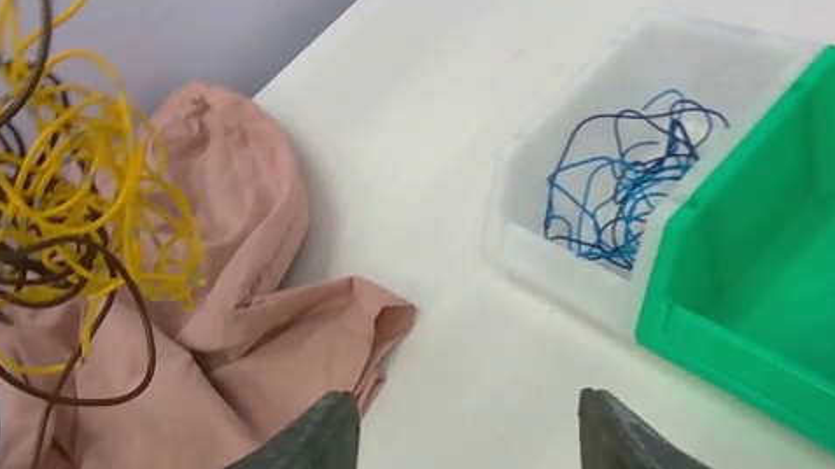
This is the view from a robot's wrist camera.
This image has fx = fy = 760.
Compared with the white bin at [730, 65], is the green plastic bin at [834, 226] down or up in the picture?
down
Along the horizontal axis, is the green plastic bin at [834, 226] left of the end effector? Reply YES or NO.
NO
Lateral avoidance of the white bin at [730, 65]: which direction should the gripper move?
left
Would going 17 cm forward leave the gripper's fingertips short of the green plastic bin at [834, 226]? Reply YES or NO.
YES
